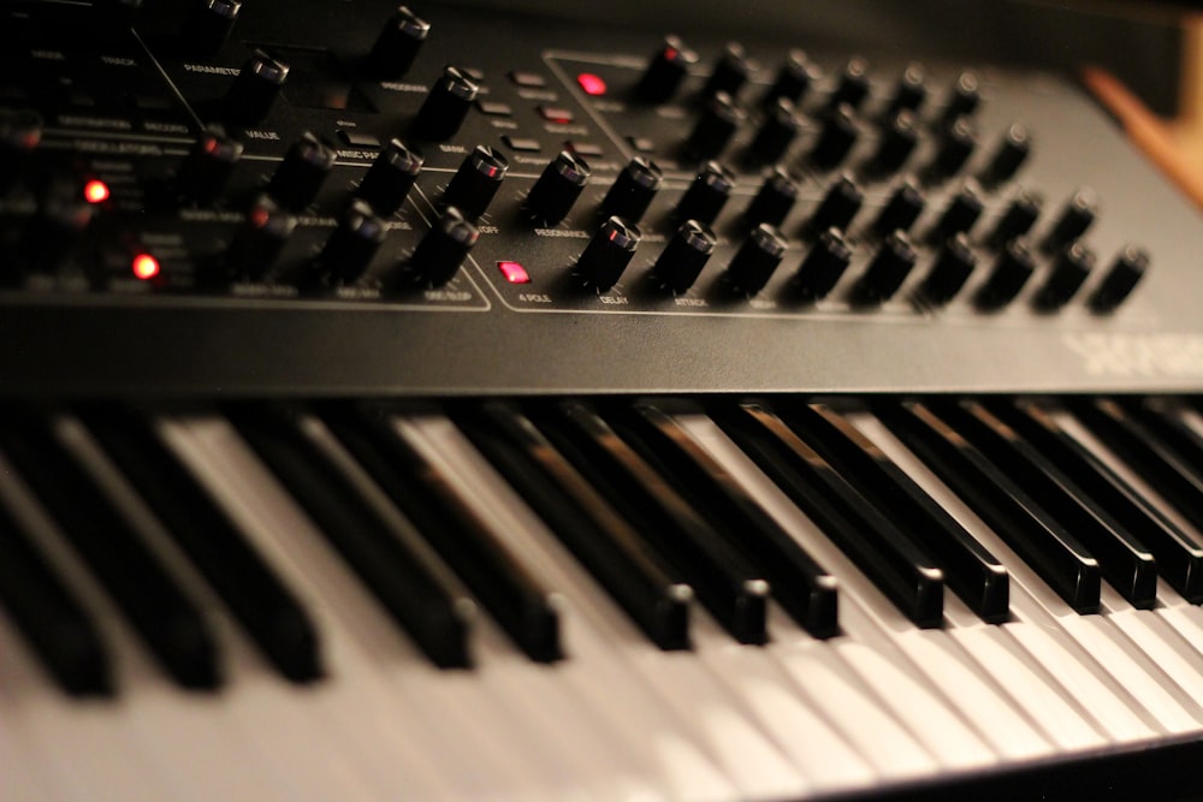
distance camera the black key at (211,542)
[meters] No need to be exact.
0.40 m
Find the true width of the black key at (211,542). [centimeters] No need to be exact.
1 cm
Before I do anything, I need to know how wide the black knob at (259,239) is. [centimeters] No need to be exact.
1 cm
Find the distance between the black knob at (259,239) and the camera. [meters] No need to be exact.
0.45 m
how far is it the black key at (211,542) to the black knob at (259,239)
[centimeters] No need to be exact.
8 cm
